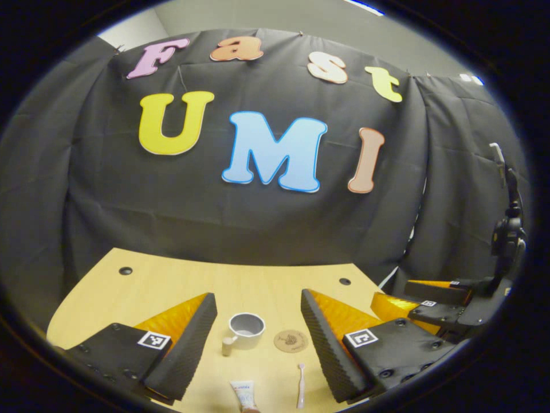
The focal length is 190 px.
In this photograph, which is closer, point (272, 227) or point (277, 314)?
point (277, 314)

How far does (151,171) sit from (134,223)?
0.956ft

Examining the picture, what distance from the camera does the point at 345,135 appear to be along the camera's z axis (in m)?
0.719

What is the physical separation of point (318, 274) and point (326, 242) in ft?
0.570

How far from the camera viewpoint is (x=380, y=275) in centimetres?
87.8

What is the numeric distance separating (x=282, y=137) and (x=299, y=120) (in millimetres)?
119

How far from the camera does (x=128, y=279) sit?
0.456 meters

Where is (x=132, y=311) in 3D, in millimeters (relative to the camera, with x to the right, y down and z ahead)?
(-409, 351, 324)

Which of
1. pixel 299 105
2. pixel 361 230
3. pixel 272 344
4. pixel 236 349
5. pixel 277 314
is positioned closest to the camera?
pixel 236 349

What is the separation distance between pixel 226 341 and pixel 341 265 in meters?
0.774

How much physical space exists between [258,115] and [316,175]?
14.60 inches

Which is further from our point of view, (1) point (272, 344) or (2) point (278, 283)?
(2) point (278, 283)

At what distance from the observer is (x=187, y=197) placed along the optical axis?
0.692 meters

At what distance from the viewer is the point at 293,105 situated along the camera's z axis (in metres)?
0.661

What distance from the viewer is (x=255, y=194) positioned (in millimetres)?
734

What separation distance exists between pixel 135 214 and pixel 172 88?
682 mm

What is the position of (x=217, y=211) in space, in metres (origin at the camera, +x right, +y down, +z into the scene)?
(-0.236, 0.025, 0.724)

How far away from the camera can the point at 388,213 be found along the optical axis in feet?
2.715

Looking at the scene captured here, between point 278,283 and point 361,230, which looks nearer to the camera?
point 278,283

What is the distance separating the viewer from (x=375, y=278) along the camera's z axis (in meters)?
0.888

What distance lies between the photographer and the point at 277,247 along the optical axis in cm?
79.9

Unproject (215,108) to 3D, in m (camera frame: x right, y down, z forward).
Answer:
(-0.236, -0.462, 0.629)

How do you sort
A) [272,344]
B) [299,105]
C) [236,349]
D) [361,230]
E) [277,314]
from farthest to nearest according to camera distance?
[361,230], [299,105], [277,314], [272,344], [236,349]
